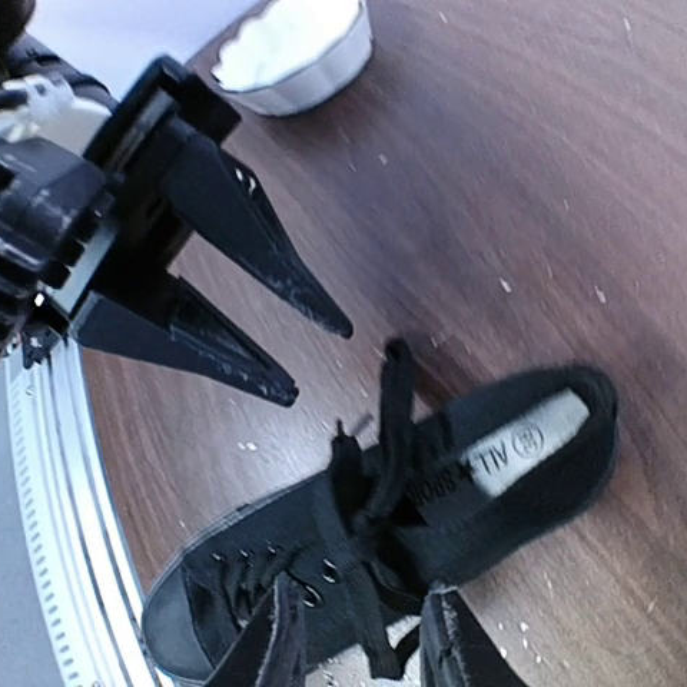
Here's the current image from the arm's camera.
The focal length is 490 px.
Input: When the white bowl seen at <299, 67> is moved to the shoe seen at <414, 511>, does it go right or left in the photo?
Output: Right
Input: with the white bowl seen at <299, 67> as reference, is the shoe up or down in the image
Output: Down
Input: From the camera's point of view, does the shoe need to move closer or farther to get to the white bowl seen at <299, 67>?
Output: Farther
